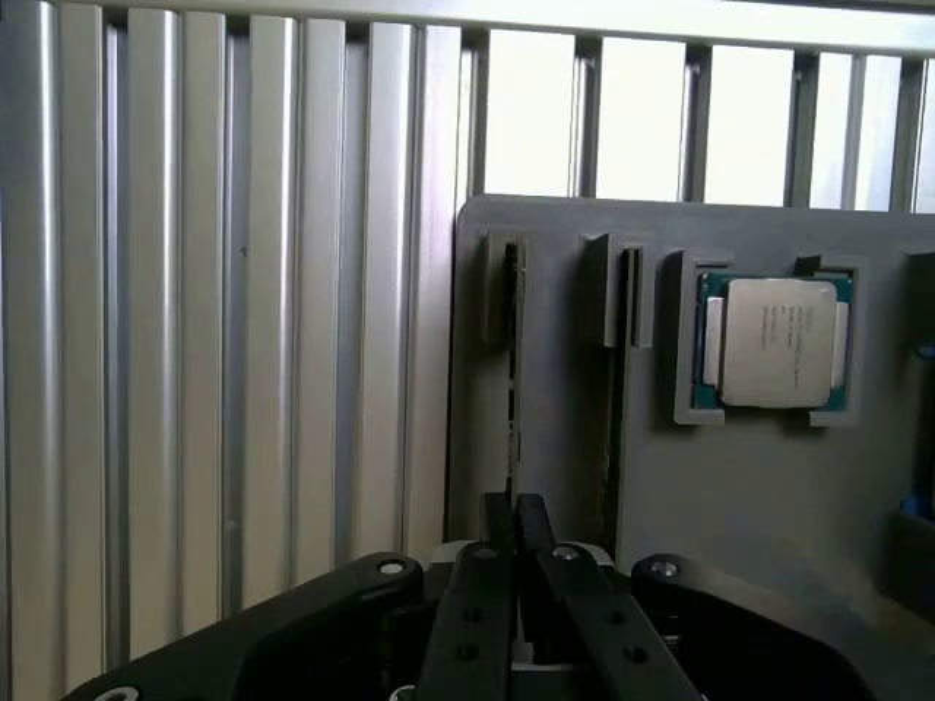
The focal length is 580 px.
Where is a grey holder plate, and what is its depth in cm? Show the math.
Position in the image: (775, 497)
Edge pixels: (452, 388), (917, 410)
Apparent size = √((917 − 452)² + (410 − 388)²) = 466 px
Physical size ≈ 16.9 cm
Distance = focal length × physical size ÷ apparent size = 580 × 16.9 ÷ 466 = 21.0 cm
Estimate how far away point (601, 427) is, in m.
0.202
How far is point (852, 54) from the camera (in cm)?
20.7
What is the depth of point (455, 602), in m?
0.092
